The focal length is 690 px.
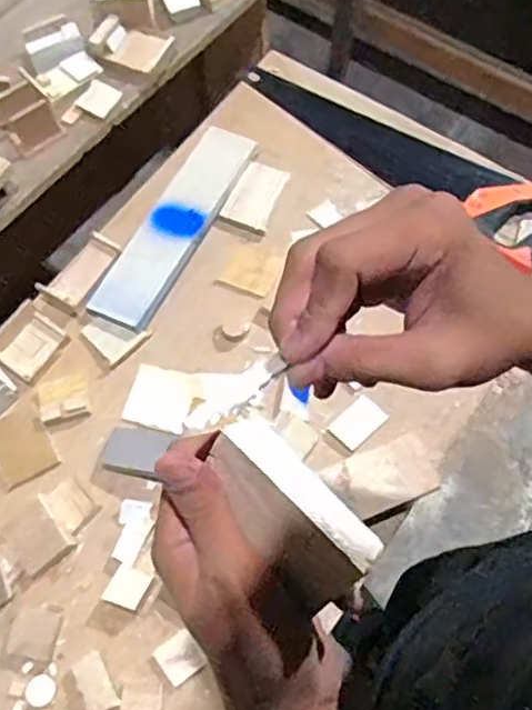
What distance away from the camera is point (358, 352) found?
0.968 feet

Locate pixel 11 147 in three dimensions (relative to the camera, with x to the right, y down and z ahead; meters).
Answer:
(-0.349, -0.285, 0.946)

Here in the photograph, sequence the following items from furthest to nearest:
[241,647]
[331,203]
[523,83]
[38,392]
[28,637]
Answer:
1. [523,83]
2. [331,203]
3. [38,392]
4. [28,637]
5. [241,647]

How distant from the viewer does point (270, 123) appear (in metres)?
0.968

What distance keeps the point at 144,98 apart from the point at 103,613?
0.689 m

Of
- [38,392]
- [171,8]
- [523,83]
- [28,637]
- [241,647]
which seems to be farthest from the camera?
[523,83]

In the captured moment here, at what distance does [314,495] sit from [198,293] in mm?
616

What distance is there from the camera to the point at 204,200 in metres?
0.902

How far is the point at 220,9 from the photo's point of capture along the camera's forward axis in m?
1.025

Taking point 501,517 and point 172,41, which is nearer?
point 172,41

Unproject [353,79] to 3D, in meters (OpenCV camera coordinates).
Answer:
(0.257, -0.809, 2.064)

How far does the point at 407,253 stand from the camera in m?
0.275

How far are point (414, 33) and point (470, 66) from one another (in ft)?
0.561

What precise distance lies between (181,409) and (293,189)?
0.334 metres

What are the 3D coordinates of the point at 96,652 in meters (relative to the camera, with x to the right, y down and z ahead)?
(-0.172, 0.301, 0.689)

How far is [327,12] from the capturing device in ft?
6.446

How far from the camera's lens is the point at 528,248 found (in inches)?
33.85

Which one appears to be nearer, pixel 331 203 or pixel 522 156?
pixel 331 203

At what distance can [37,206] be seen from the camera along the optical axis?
0.936 meters

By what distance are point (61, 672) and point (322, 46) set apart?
74.27 inches

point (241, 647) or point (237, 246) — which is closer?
point (241, 647)

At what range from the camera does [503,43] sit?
1802 millimetres

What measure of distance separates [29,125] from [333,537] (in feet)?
2.765
